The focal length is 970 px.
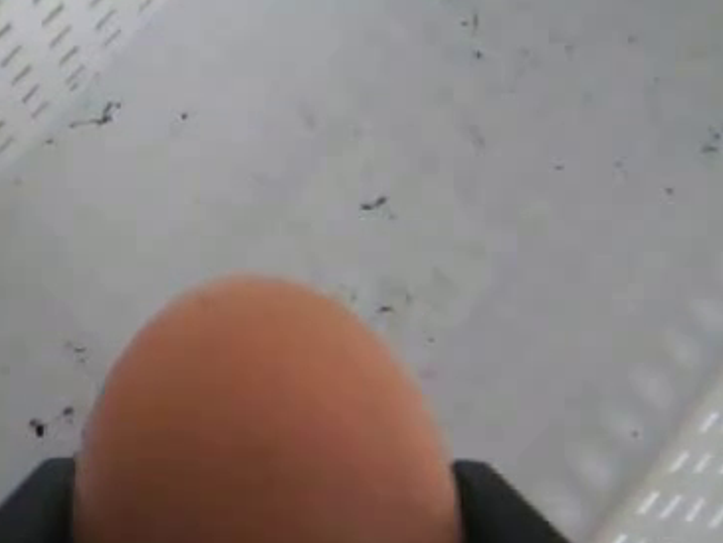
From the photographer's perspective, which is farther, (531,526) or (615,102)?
(615,102)

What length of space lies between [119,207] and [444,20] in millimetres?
75

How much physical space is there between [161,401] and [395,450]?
0.081 ft

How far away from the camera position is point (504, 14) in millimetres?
201

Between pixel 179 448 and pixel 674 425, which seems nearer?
pixel 179 448

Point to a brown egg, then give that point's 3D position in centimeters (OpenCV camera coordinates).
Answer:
(264, 518), at (-0.9, 2.3, 9.3)

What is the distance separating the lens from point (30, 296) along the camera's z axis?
0.176 meters

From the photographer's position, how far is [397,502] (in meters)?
0.098

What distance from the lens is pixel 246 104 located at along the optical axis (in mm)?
190

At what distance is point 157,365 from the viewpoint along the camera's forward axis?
10.4cm

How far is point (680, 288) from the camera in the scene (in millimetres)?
196

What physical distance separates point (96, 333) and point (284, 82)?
0.061 meters

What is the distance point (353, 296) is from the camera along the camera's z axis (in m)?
0.186

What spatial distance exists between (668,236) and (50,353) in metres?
0.120

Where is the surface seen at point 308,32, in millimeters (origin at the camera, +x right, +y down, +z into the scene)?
(-11, -48, 194)

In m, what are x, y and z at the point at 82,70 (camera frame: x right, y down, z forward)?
(-0.053, -0.038, 0.180)

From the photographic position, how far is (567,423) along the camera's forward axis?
0.187m
